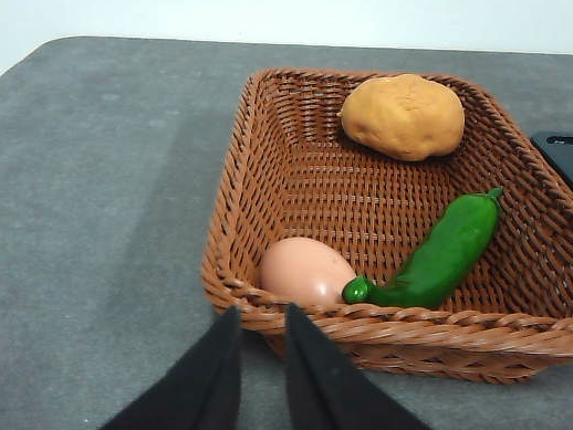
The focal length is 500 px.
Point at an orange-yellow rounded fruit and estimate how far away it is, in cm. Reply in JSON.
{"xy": [402, 116], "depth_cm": 37.0}
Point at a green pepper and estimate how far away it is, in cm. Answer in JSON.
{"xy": [438, 254], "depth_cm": 27.2}
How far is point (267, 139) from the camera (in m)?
0.367
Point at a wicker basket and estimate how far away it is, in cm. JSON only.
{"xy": [267, 155], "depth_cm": 35.2}
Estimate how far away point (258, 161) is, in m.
0.324
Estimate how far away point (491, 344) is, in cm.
19.2
